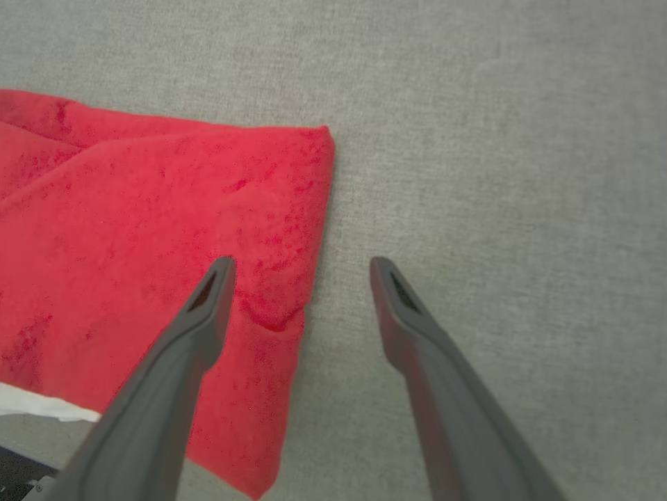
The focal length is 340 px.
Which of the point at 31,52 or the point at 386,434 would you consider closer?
the point at 386,434

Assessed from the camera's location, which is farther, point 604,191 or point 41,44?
point 41,44

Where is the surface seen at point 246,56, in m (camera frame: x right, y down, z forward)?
(-0.049, -0.109, 0.185)

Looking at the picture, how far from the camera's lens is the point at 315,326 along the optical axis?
6.30 inches

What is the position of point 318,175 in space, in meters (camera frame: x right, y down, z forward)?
(-0.007, -0.034, 0.155)

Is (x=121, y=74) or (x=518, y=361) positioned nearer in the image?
(x=518, y=361)

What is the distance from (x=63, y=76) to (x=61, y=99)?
30 mm

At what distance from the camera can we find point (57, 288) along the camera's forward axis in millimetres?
148

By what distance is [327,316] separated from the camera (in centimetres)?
16.0

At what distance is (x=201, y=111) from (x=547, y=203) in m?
0.179

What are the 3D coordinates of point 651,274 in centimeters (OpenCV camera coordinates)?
(14.0, 1.1, 15.9)

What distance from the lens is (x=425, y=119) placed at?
6.81 inches

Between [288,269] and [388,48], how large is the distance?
0.427 ft

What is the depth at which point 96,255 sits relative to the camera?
0.496 feet

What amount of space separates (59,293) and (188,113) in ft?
0.372

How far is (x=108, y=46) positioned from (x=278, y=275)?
184 mm

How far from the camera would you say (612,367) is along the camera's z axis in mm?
155

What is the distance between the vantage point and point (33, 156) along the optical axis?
0.154m

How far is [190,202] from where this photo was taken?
0.154 m

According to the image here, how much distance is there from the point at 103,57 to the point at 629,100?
29.1 cm

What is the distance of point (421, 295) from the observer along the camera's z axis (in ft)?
0.522
